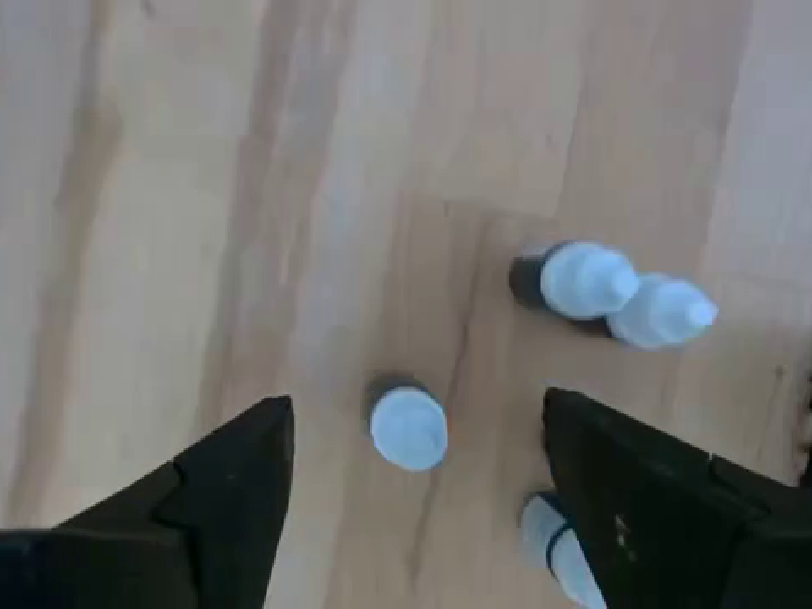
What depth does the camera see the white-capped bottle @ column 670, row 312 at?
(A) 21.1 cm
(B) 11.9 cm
(B) 11.9 cm
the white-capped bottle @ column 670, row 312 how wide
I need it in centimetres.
1.8 cm
